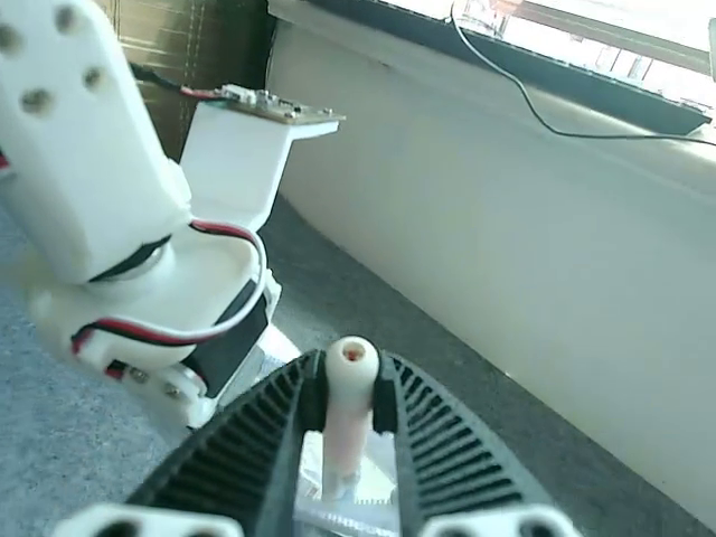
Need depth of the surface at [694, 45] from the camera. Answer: Maybe 71.8 cm.
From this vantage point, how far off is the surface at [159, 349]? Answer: 12.5 cm from the camera.
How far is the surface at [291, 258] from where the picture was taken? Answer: Depth: 61.6 cm.
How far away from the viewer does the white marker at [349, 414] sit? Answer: 12.3 cm.
